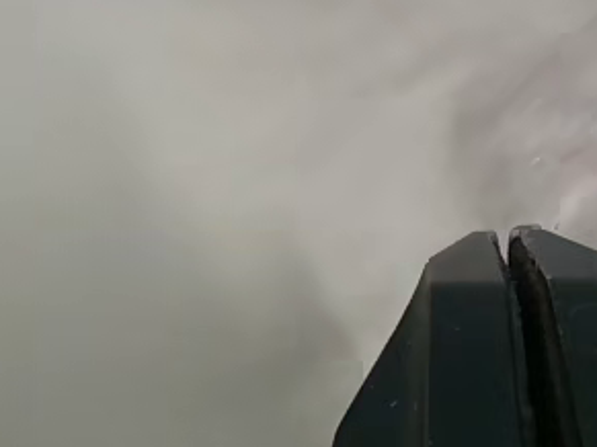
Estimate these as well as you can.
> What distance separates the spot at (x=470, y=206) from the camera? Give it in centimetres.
Roughly 21.7 centimetres.
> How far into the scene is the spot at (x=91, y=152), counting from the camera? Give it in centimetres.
The depth is 15.6 centimetres.
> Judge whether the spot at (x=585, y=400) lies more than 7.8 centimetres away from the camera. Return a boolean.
false
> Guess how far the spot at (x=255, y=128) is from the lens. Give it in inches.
7.2 inches from the camera.
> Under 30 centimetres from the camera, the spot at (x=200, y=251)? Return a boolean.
true
